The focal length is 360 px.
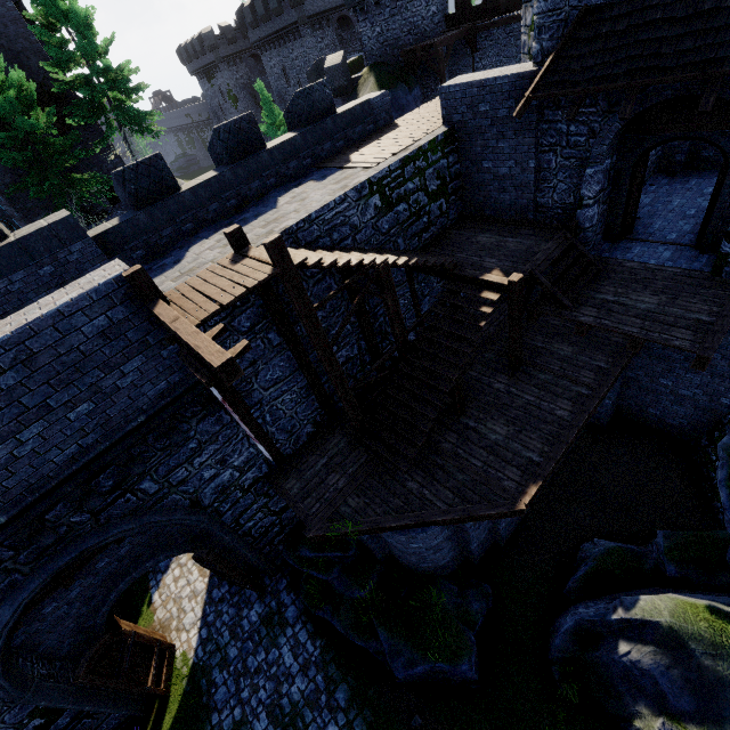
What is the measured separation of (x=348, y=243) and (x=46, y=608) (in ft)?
39.4

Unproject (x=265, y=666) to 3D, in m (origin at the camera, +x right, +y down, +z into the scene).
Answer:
(-3.01, 9.09, 10.99)

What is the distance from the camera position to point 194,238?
10.2m

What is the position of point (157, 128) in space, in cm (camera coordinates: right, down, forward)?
(-1317, -1506, 2322)

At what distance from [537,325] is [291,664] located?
13132 mm

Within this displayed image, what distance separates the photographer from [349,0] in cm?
2231

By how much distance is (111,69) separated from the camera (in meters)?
20.8

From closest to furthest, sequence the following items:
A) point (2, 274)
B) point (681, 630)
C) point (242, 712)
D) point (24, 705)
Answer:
1. point (681, 630)
2. point (2, 274)
3. point (24, 705)
4. point (242, 712)

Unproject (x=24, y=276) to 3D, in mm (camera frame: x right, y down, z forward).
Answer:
(-7681, -1994, 8234)

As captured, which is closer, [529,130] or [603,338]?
[529,130]

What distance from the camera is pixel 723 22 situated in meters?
6.31

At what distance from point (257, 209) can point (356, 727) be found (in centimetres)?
1398

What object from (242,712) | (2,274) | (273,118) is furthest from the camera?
(273,118)

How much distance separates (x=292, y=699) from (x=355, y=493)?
602 centimetres

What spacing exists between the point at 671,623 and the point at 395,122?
16.1 meters

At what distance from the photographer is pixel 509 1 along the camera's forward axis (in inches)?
831

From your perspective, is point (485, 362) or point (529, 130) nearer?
point (529, 130)

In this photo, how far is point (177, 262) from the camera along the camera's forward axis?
9.08 m

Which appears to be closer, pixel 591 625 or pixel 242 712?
pixel 591 625

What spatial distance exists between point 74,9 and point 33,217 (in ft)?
38.6

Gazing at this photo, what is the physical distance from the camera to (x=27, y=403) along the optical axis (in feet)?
20.2

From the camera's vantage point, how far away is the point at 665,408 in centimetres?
1218

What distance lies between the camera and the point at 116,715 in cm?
1053
